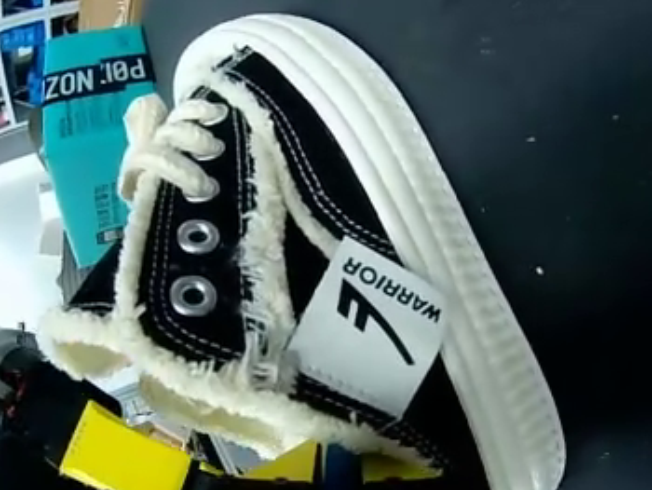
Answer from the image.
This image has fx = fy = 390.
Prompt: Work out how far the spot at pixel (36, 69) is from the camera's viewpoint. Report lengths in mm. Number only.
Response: 2272

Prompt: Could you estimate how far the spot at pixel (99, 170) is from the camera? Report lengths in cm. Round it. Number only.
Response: 41

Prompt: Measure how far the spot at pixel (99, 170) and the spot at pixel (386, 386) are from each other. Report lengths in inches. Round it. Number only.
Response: 18

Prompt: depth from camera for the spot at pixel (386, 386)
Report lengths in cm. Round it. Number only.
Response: 9

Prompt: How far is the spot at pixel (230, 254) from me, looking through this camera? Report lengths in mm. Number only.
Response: 102

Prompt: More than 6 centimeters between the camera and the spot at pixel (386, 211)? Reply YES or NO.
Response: YES.

